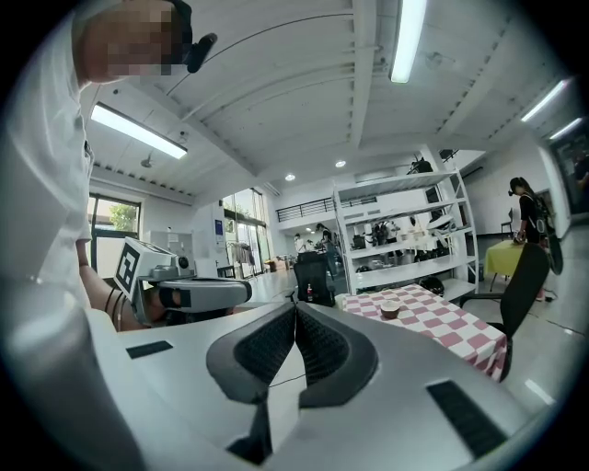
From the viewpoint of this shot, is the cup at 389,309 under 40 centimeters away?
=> No.
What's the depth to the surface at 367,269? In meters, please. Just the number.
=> 2.150
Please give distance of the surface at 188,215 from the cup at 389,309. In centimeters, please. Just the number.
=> 398.2
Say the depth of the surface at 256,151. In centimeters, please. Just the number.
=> 207.9
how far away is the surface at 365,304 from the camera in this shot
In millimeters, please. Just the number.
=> 807
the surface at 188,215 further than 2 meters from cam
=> Yes.
